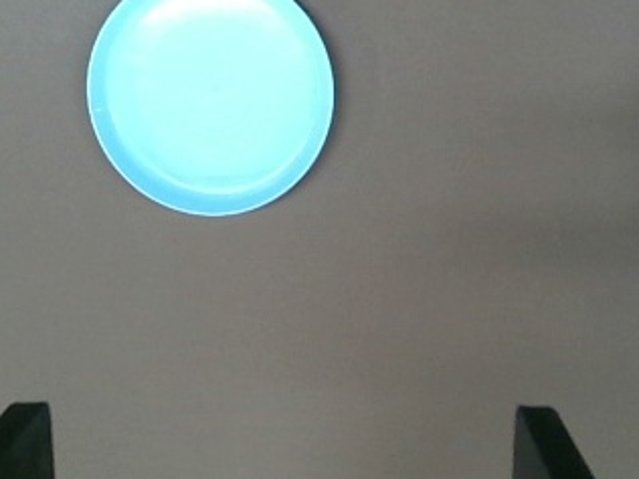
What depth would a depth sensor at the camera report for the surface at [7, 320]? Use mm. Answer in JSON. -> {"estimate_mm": 660}
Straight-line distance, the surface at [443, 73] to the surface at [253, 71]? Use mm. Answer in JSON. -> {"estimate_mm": 142}
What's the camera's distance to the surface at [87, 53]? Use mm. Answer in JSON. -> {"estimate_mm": 594}
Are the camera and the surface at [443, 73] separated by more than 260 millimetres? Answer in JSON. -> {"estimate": true}
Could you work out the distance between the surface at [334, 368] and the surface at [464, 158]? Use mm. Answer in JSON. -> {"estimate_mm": 199}
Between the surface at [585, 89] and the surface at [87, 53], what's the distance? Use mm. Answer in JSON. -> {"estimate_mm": 377}
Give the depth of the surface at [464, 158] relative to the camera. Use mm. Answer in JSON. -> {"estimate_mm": 589}
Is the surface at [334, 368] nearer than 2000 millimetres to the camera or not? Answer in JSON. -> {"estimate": true}
